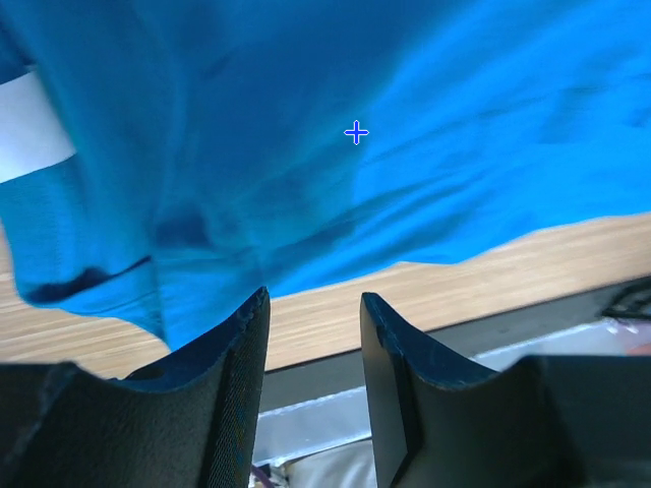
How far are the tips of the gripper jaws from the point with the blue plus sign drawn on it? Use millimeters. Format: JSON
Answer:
{"result_mm": 61}
